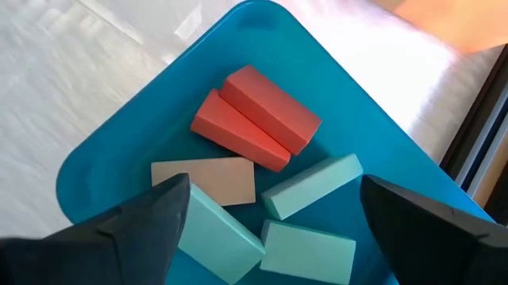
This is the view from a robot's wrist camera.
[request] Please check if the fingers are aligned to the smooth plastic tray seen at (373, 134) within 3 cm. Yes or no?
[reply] no
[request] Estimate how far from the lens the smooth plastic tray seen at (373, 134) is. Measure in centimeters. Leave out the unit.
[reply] 14.2
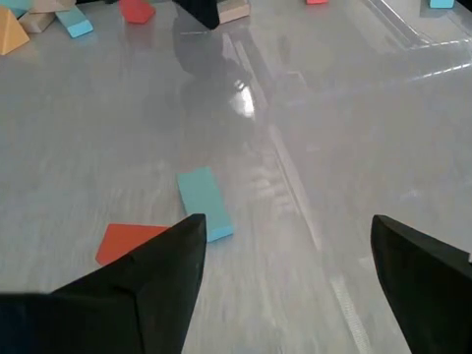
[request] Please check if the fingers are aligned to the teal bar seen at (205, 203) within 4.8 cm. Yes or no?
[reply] no
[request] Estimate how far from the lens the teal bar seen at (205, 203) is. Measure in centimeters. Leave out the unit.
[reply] 25.1
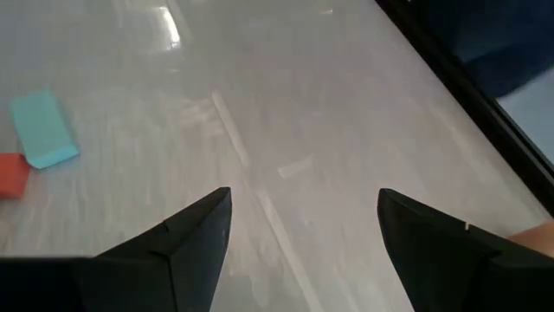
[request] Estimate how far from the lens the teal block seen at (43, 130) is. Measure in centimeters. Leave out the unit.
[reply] 21.5
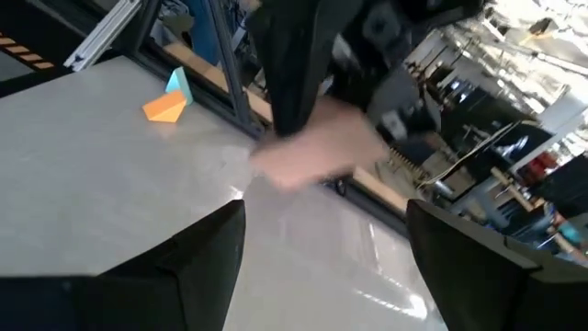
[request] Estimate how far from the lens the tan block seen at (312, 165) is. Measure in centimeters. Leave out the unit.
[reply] 12.8
